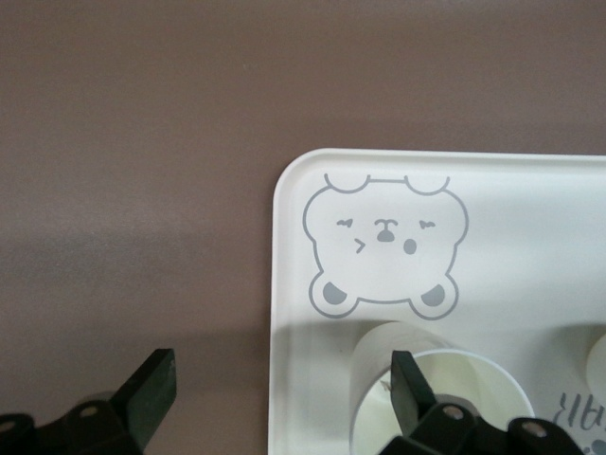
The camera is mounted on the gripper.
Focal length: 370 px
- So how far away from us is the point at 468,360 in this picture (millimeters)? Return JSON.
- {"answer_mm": 206}
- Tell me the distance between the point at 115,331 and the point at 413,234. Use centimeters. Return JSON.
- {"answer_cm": 20.1}
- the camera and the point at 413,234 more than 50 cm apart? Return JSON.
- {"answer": false}
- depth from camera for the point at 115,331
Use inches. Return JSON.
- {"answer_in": 9.2}
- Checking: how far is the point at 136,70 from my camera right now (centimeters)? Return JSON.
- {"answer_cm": 23.4}
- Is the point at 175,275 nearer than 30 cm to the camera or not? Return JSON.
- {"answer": true}
